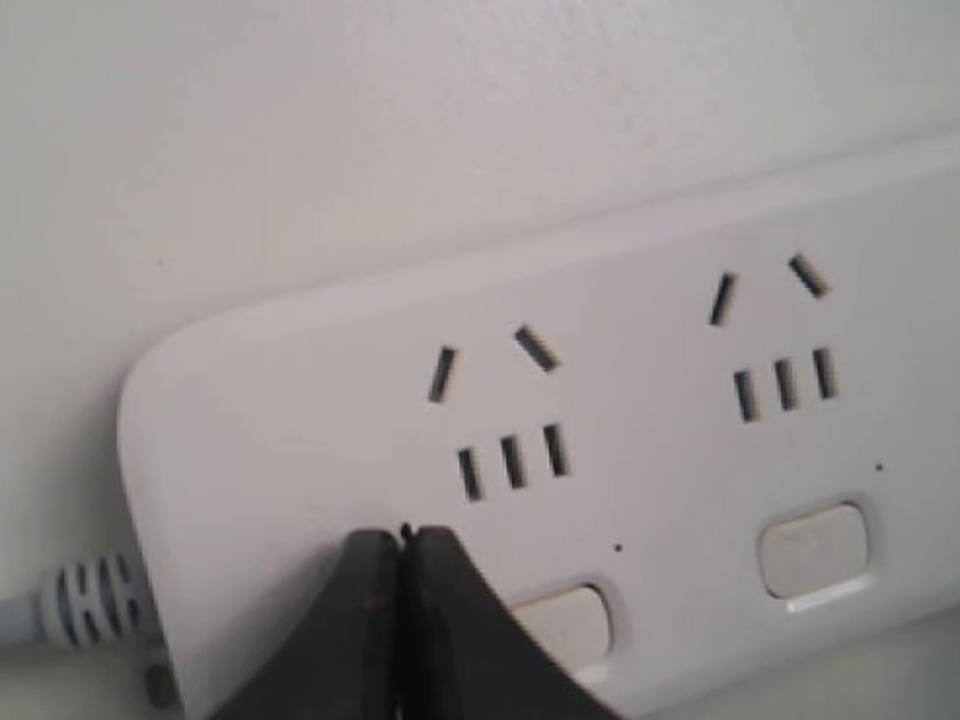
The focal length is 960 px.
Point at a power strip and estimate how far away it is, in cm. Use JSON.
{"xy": [717, 409], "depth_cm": 13.7}
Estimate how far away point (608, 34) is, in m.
0.15
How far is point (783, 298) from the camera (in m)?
0.14
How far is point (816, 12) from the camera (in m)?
0.16
